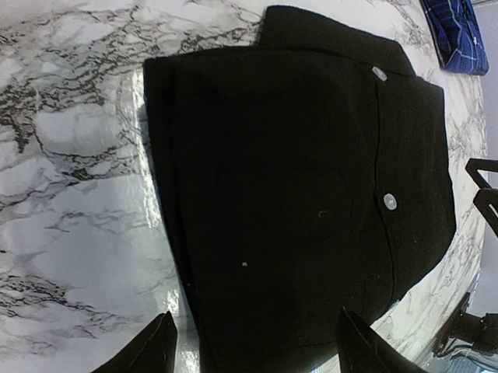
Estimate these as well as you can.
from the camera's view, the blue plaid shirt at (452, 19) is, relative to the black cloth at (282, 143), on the right.
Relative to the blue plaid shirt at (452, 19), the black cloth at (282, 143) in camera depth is closer.
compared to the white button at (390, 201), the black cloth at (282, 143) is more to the left in this shot.
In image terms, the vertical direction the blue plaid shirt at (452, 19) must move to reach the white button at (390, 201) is down.
